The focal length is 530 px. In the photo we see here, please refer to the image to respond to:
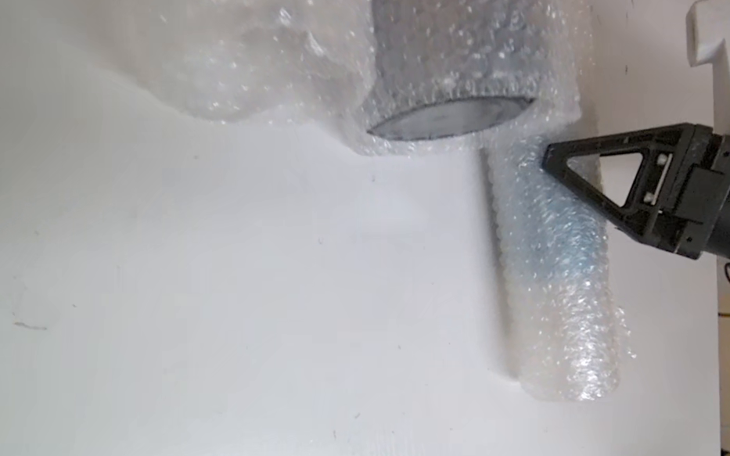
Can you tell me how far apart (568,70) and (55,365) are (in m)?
0.264

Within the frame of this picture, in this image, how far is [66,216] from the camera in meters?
0.210

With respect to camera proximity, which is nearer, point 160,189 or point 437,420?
point 160,189

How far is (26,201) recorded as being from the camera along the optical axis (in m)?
0.203

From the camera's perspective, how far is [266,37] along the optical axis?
0.194 m

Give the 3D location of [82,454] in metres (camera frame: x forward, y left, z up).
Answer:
(0.201, 0.115, -0.086)

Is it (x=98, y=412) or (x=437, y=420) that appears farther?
(x=437, y=420)

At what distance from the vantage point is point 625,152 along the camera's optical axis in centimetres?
33.7

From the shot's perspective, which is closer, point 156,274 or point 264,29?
point 264,29

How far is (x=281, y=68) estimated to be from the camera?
22.1 centimetres

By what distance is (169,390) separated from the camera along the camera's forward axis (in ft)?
0.739

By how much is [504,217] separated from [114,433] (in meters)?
0.272

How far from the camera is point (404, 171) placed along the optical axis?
33.1 cm

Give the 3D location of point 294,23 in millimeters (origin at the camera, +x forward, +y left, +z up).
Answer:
(191, 24, 64)

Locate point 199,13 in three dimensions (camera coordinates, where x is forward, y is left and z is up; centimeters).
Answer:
(18.9, 5.6, 6.6)

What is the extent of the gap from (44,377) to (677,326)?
610mm

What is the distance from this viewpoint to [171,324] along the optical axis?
23.0 centimetres

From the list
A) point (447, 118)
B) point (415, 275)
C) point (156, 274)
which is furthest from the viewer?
point (415, 275)

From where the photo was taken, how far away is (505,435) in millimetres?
371

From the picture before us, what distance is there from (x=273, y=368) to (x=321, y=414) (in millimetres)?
39

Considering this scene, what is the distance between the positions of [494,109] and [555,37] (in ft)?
0.129

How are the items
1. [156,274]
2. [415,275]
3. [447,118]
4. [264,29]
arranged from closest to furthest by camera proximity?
[264,29], [156,274], [447,118], [415,275]

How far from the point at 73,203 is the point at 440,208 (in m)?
0.214
